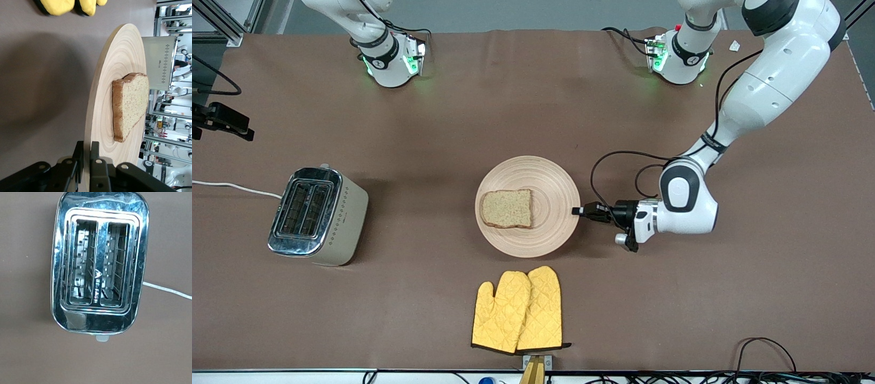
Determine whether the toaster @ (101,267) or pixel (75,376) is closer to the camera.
the toaster @ (101,267)

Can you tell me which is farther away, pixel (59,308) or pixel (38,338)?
pixel (38,338)

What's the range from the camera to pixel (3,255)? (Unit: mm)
591 millimetres

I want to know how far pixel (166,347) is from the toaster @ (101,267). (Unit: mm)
337 millimetres

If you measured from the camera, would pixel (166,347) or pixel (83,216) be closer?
pixel (83,216)

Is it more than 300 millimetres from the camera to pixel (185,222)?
yes

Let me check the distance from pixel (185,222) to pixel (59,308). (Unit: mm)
363 millimetres

